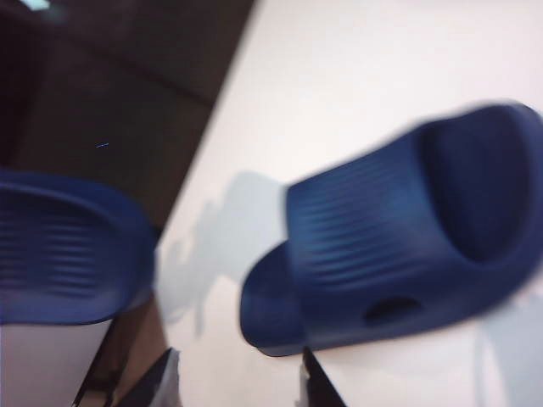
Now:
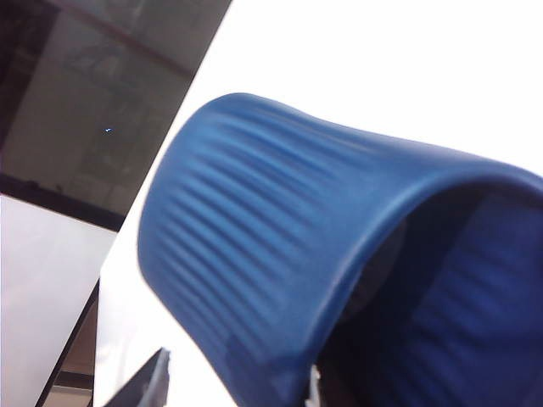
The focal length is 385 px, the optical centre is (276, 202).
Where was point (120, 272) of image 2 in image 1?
[175, 264]
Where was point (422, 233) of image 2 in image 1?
hidden
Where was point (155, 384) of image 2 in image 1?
on the gripper
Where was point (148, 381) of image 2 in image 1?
on the gripper
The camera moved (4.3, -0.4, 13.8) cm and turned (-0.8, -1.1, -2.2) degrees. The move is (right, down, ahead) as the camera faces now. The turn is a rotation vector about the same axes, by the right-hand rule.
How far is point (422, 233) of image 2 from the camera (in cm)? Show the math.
Match in image 1: hidden, so can't triangulate
Depth ≈ 16.5 cm
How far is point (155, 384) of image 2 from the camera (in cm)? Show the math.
Match in image 1: it moves with the camera, so can't triangulate
Depth ≈ 8.3 cm
